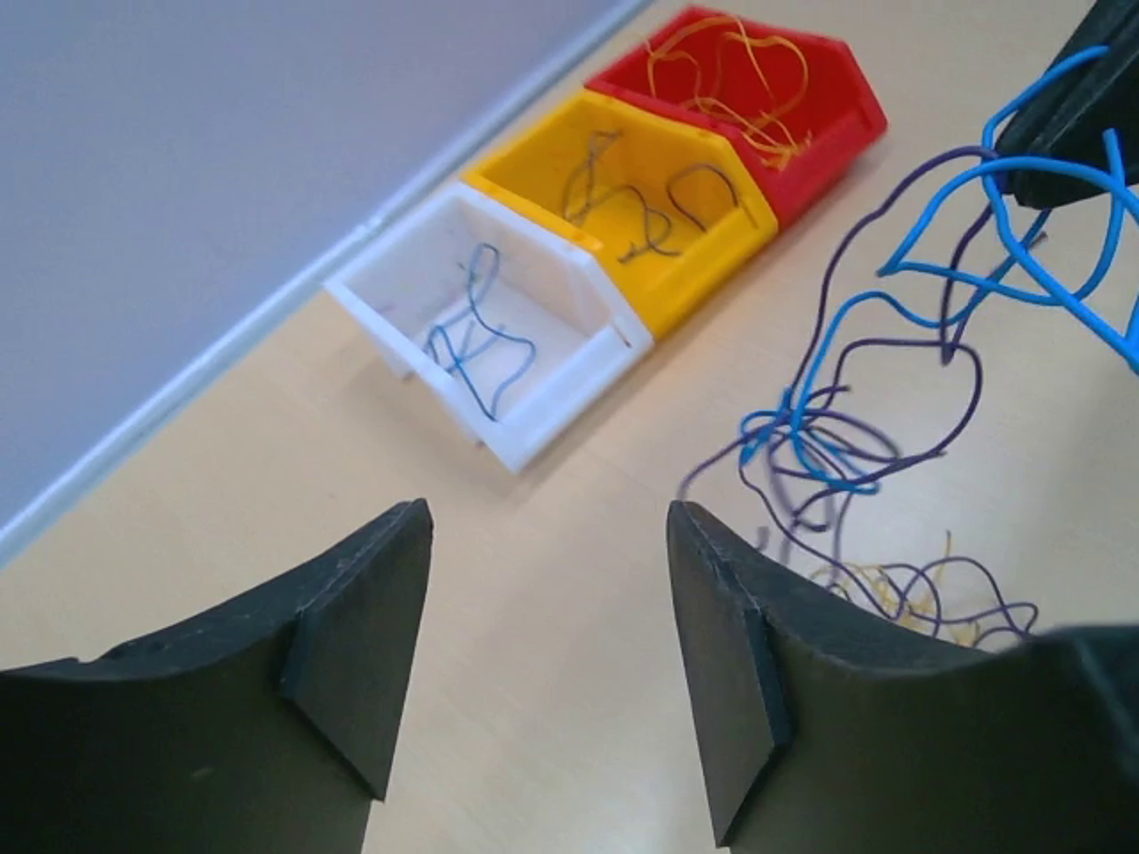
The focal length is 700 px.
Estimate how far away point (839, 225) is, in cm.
48.2
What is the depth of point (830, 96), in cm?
49.1
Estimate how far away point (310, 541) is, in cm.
44.4
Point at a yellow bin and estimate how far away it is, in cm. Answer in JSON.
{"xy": [618, 178], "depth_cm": 53.4}
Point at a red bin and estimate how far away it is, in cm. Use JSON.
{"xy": [821, 96], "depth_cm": 49.6}
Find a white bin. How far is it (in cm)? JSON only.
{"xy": [552, 298], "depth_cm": 47.4}
